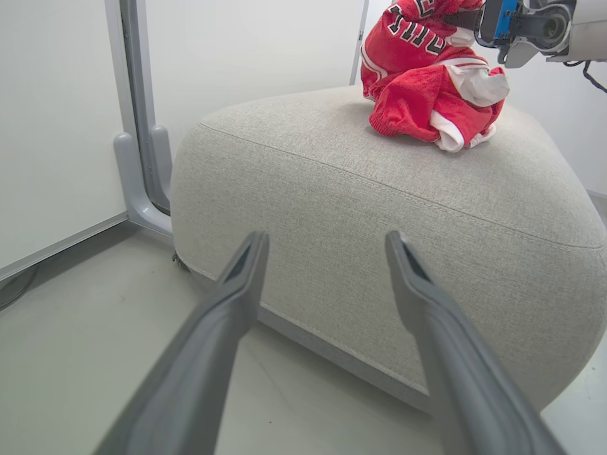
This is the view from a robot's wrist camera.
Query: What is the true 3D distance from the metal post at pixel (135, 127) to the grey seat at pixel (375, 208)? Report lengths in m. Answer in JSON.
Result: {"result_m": 0.570}
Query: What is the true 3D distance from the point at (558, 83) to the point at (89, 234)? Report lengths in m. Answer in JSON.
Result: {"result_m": 1.568}
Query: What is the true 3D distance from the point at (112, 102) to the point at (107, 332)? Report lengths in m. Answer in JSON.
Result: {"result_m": 0.405}
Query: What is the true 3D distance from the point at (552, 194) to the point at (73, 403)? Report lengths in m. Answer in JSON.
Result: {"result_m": 0.652}
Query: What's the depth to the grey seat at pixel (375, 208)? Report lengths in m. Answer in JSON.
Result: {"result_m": 0.309}
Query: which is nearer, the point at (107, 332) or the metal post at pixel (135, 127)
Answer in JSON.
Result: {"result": "point at (107, 332)"}
